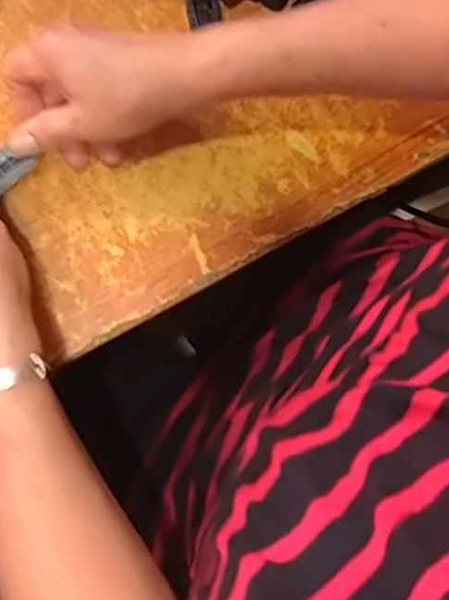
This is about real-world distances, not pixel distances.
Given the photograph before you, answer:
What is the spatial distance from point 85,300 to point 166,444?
0.138m

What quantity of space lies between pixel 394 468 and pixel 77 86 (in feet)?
0.774

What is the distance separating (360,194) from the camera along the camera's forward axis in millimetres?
401

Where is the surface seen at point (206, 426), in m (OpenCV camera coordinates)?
(-0.015, 0.084, 0.437)

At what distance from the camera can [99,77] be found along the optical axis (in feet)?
1.004

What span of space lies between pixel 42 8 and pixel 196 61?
167mm

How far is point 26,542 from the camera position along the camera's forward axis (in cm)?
27.2

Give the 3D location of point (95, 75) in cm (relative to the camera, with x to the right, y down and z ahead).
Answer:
(-7.0, -12.3, 30.6)

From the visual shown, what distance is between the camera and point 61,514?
0.278 m

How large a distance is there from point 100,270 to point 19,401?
0.116m

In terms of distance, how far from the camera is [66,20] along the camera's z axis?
393 mm

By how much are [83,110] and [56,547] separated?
0.215 m

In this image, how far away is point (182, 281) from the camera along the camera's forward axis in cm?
38.5

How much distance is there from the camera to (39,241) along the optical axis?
14.87 inches

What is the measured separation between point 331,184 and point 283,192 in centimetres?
3.2

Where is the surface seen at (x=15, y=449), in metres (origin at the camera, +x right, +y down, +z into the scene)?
(-0.097, 0.067, 0.281)

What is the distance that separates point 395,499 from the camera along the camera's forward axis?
221mm

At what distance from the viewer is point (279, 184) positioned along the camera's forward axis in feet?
1.300
